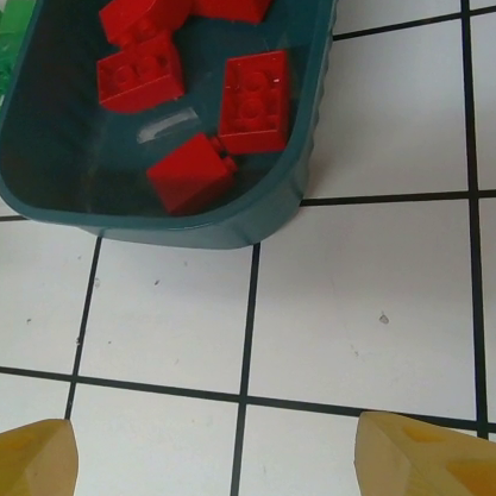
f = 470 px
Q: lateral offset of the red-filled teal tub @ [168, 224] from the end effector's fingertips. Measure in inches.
Left: 0.6 in
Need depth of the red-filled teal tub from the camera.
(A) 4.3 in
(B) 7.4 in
(B) 7.4 in
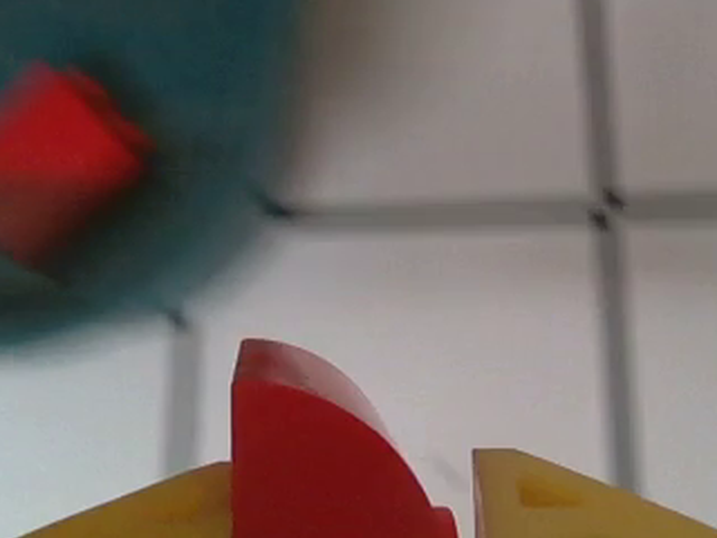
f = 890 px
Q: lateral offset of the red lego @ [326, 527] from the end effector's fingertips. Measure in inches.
Left: 0.1 in
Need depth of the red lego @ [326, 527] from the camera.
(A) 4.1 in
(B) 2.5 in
(B) 2.5 in
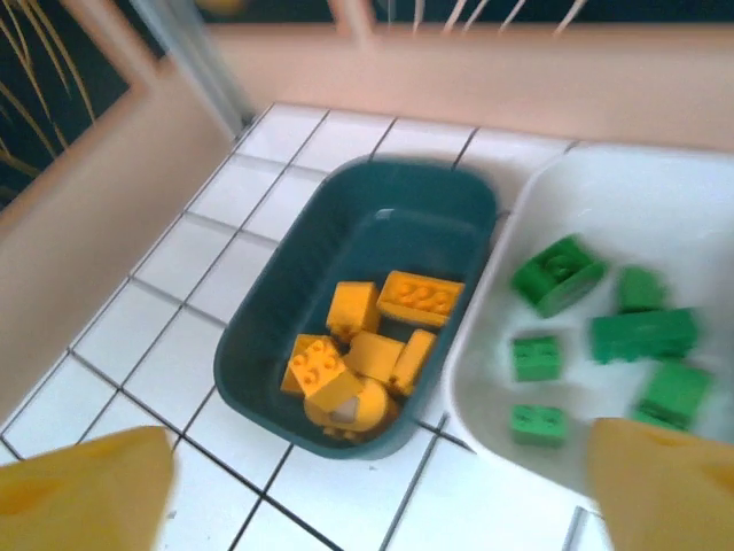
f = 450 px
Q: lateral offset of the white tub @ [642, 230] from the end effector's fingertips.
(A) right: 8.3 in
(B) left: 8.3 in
(A) right: 8.3 in
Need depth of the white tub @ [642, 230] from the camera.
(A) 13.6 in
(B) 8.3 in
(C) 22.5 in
(A) 13.6 in
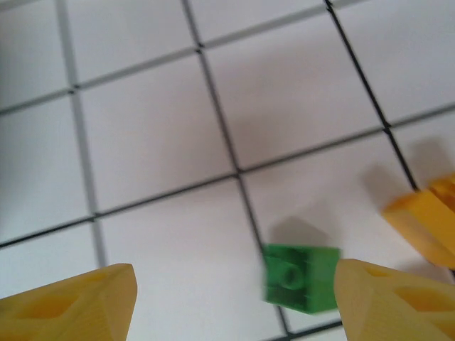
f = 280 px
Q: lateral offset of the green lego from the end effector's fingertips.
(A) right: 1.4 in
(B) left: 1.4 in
(A) right: 1.4 in
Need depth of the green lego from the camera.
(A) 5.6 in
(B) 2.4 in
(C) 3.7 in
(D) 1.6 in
(A) 5.6 in
